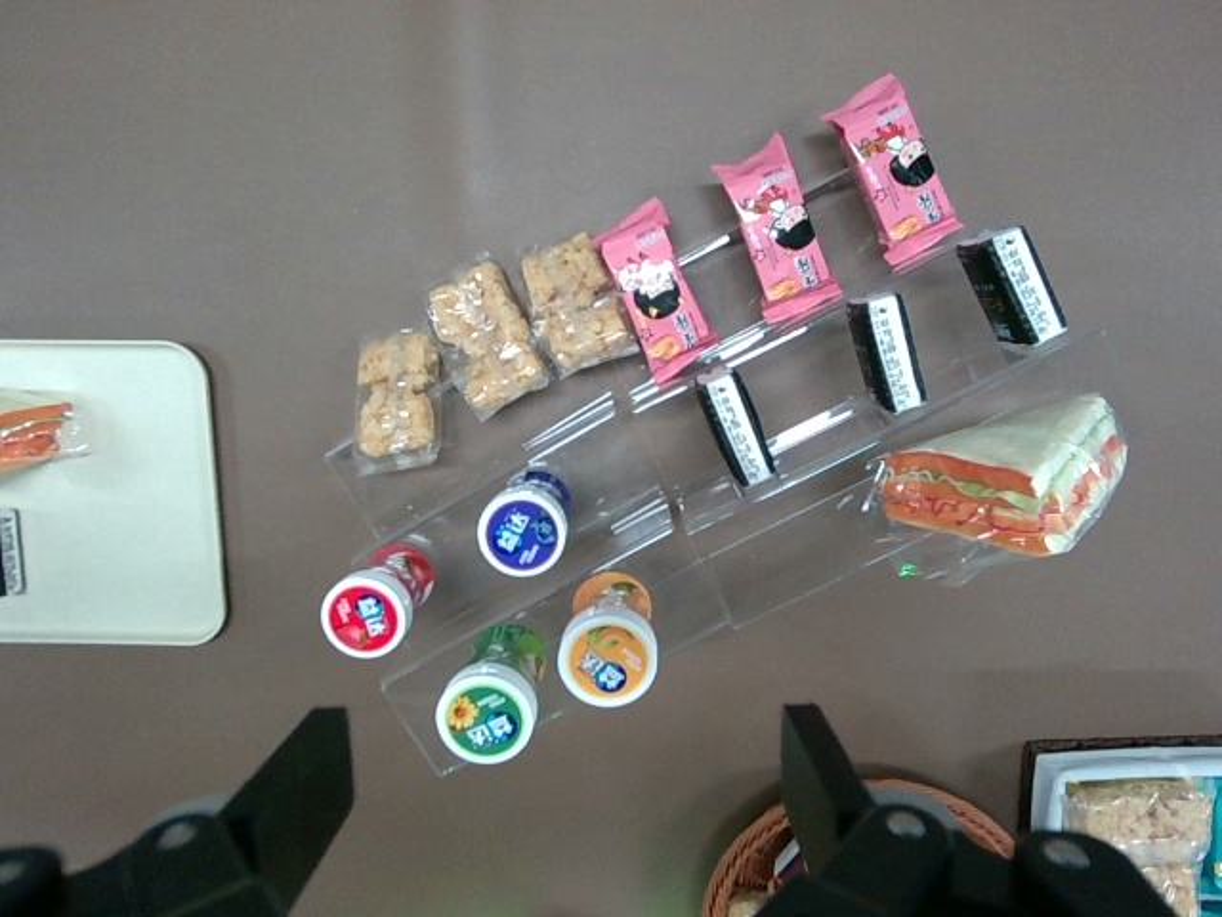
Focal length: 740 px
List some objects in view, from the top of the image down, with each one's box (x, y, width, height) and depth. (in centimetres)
pink snack packet: [823, 75, 139, 192]; 51.9 cm
pink snack packet: [712, 134, 130, 189]; 53.5 cm
clear plastic tray: [621, 170, 351, 243]; 59.6 cm
pink snack packet: [594, 197, 126, 187]; 54.2 cm
clear plastic tray: [634, 250, 374, 281]; 60.6 cm
clear plastic tray: [680, 329, 435, 298]; 63.1 cm
white tray: [0, 340, 225, 306]; 64.4 cm
clear plastic tray: [327, 365, 292, 172]; 62.4 cm
wrapped sandwich: [0, 388, 84, 84]; 60.3 cm
wrapped sandwich: [878, 394, 249, 162]; 36.1 cm
clear plastic tray: [378, 397, 296, 264]; 62.9 cm
clear plastic tray: [382, 493, 345, 283]; 64.1 cm
white tray: [1029, 745, 193, 86]; 63.8 cm
brown wicker basket: [703, 779, 311, 138]; 63.4 cm

